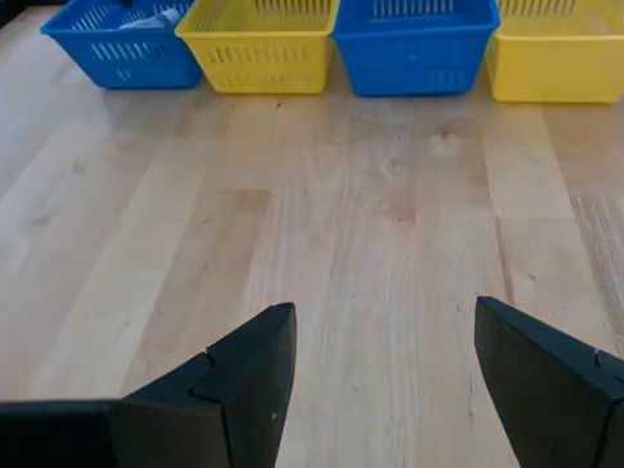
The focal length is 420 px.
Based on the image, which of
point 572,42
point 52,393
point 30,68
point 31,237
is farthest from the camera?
point 30,68

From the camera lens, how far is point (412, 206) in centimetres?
25.4

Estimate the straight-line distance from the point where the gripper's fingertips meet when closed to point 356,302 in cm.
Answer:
11.1

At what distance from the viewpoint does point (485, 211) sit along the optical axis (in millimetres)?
244

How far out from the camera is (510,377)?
0.08 metres

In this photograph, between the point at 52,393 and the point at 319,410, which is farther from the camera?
the point at 52,393

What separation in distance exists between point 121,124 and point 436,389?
30.5 centimetres

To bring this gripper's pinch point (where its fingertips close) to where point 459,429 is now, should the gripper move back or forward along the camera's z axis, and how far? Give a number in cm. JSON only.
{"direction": "forward", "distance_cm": 6.5}

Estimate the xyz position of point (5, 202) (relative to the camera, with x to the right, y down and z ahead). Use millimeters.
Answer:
(-208, -22, 302)

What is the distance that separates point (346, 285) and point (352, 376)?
0.05 metres

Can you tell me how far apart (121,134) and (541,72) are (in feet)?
1.01

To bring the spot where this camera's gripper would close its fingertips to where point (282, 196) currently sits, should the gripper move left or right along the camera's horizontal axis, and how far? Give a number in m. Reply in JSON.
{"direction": "left", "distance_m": 0.037}

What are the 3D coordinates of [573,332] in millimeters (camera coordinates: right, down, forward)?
(126, 47, 191)

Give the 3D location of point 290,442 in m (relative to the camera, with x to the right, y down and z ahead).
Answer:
(-0.009, 0.089, 0.180)

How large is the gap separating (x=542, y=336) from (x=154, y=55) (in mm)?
347

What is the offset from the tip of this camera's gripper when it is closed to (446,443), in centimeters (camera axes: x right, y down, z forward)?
(3.8, 6.8, 6.2)

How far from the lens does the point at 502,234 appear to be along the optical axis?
232mm

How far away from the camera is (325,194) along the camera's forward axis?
269 mm

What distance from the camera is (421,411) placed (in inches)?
7.08

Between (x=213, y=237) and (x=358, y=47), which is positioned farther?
(x=358, y=47)

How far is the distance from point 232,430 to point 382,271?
172 millimetres

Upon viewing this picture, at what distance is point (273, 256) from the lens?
24.3 cm

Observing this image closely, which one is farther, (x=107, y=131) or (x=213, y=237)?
(x=107, y=131)

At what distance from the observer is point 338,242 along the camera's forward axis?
0.24 m

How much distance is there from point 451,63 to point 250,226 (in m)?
0.18

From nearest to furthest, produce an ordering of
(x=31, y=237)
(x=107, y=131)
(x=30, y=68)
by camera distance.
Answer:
(x=31, y=237)
(x=107, y=131)
(x=30, y=68)

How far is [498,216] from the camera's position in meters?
0.24
